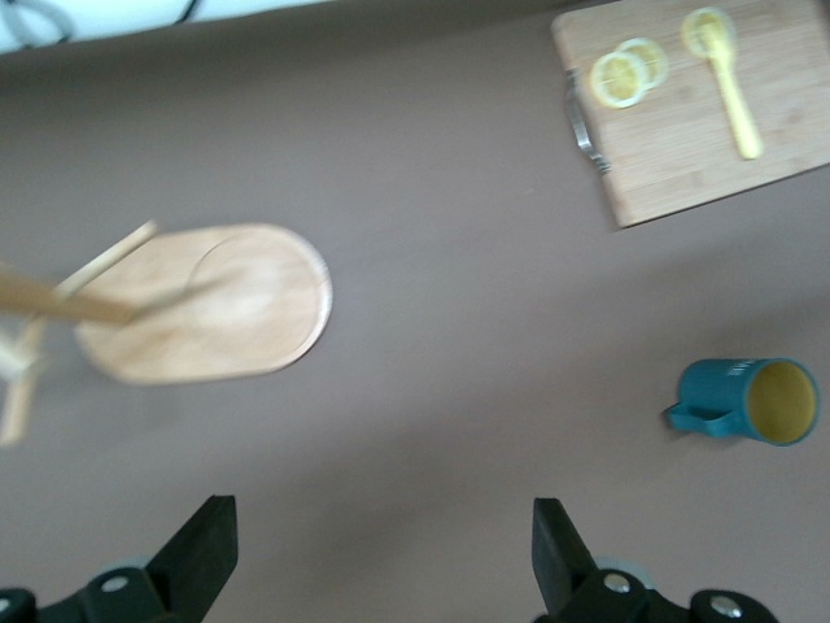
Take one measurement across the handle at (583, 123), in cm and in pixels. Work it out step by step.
Real span: about 11.1 cm
Edges: (567, 76), (600, 173)
Apparent span = sqrt((600 - 567)^2 + (173 - 76)^2) = 102 px
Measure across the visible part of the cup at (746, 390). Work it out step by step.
Real span: about 7.1 cm
Edges: (741, 435), (751, 360)
Apparent span = sqrt((751 - 741)^2 + (435 - 360)^2) = 76 px
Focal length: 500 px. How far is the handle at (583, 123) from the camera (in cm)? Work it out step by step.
Distance = focal length * real span / apparent span = 500 * 11.1 / 102 = 54.4 cm
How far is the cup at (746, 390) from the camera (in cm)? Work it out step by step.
Distance = focal length * real span / apparent span = 500 * 7.1 / 76 = 46.7 cm
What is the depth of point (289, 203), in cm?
48.2
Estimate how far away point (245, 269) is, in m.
0.463
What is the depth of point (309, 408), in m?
0.473
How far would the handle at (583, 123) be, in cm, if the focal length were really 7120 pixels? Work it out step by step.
Distance = focal length * real span / apparent span = 7120 * 11.1 / 102 = 774.8 cm
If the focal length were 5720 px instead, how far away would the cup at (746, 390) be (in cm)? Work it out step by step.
Distance = focal length * real span / apparent span = 5720 * 7.1 / 76 = 534.4 cm
